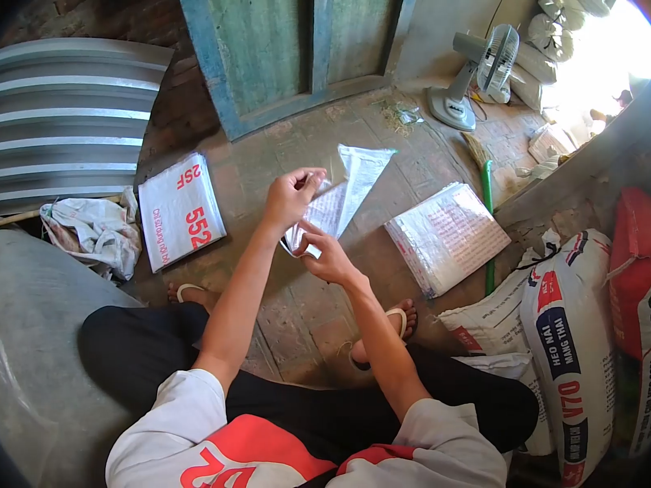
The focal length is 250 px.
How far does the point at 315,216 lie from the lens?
0.611 meters

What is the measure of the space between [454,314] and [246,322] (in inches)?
19.78

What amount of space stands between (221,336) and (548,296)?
1.941 ft

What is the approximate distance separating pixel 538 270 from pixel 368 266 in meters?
0.492

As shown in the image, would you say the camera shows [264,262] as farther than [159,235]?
No

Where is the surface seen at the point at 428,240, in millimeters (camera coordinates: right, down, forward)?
(301, -9, 686)

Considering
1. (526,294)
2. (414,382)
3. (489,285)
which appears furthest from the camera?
(489,285)

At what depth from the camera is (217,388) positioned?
0.907ft

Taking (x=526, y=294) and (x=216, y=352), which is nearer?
(x=216, y=352)

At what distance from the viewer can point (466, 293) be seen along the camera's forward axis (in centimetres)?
73.6

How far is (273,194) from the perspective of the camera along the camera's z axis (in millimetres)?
390

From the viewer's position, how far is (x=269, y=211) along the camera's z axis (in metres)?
0.374

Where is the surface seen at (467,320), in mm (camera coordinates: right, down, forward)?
(352, 192, 530)

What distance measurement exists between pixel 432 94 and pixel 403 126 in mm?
281

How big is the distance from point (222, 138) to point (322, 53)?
505mm

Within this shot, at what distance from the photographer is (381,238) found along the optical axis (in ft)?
2.548

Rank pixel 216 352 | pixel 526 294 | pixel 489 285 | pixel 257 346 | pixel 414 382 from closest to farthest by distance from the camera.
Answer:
1. pixel 216 352
2. pixel 414 382
3. pixel 526 294
4. pixel 257 346
5. pixel 489 285

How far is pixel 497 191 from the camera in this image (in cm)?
84.5

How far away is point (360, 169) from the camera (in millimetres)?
669

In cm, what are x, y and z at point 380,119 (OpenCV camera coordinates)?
(22.7, -51.5, 92.5)

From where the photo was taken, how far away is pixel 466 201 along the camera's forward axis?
729 mm

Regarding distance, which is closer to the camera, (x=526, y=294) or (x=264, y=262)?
(x=264, y=262)

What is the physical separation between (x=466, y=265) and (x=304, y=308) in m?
0.497
